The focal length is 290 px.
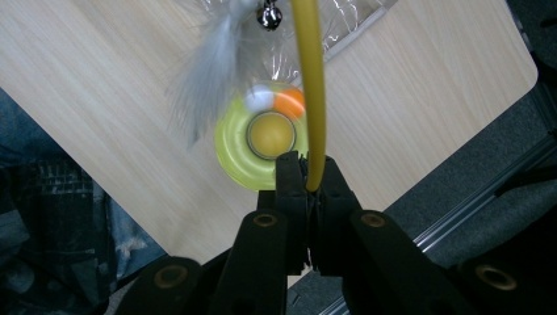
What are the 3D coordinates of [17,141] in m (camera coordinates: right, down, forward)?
(-0.350, -0.022, 0.381)

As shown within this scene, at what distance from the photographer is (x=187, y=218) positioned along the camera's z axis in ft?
1.287

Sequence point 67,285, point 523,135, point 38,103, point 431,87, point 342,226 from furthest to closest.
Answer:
1. point 523,135
2. point 431,87
3. point 67,285
4. point 38,103
5. point 342,226

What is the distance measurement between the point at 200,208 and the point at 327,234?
1.105 feet

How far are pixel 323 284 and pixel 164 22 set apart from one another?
111.5 cm

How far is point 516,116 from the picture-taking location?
3.865 ft

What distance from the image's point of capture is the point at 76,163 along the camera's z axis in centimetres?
38.3

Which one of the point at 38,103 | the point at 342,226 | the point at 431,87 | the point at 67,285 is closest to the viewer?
the point at 342,226

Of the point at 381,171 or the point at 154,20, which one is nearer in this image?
the point at 154,20

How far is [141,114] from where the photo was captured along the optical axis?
362 mm

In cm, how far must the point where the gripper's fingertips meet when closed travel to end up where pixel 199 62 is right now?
29.5

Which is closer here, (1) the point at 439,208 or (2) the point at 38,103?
(2) the point at 38,103

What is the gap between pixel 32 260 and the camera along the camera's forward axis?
34.5 centimetres

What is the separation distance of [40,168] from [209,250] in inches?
9.75

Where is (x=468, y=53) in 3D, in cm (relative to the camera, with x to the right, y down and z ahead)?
(27.8, -15.2, 41.4)

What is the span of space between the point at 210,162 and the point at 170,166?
53 mm

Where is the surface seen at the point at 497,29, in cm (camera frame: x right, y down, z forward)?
(32.0, -18.7, 41.4)

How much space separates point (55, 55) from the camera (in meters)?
0.336

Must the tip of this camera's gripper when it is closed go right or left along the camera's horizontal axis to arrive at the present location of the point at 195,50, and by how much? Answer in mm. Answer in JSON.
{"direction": "left", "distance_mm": 114}

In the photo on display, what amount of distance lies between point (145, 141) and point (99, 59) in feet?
0.362

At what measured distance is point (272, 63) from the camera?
0.349 metres

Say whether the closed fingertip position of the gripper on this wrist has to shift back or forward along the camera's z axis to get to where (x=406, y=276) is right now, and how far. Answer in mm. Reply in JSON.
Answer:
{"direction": "back", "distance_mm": 58}

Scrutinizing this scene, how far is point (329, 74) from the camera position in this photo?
39.0cm

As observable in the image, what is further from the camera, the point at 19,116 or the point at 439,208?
the point at 439,208

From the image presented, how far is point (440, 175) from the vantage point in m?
1.183

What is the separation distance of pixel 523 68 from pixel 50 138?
70.3 centimetres

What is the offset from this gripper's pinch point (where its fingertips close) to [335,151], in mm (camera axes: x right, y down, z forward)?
(73, -15, 296)
